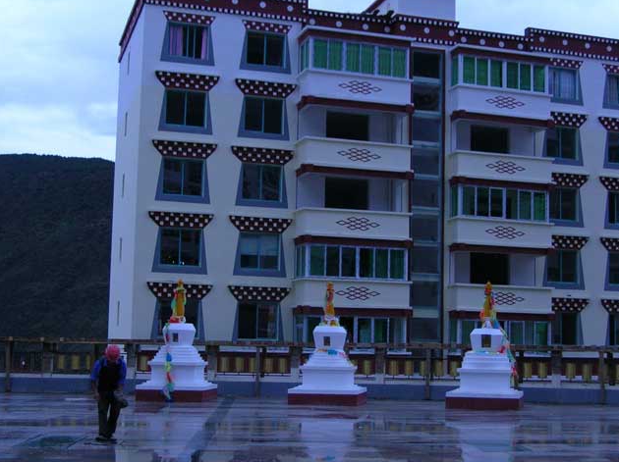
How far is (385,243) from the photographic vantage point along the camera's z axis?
140 feet

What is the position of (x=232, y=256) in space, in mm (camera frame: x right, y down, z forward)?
(-3376, 1121, 42160)

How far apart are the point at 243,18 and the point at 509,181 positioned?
14.3 m

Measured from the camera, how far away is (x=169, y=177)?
1653 inches

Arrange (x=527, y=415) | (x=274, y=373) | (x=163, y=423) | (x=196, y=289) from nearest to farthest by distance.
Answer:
(x=163, y=423)
(x=527, y=415)
(x=274, y=373)
(x=196, y=289)

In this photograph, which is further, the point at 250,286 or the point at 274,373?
the point at 250,286

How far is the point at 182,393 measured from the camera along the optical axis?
2598 centimetres

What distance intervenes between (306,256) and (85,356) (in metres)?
12.5

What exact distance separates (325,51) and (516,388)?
1988cm

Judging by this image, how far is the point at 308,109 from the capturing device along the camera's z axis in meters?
43.4

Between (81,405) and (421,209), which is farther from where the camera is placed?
(421,209)

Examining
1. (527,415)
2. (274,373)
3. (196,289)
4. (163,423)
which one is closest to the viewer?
(163,423)

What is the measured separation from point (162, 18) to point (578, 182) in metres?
21.4

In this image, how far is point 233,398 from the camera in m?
29.2

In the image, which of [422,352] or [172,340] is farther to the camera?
[422,352]

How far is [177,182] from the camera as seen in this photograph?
42.1 meters

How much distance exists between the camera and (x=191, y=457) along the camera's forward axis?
43.6ft

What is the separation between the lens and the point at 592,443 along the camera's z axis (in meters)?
15.9

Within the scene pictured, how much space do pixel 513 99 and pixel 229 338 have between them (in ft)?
57.0

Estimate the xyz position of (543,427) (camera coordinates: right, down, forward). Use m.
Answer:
(4.79, 4.02, 19.40)

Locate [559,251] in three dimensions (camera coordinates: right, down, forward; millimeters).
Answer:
(12324, 1013, 46901)

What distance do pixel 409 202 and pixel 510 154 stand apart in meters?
5.73

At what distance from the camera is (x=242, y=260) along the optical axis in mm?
42517
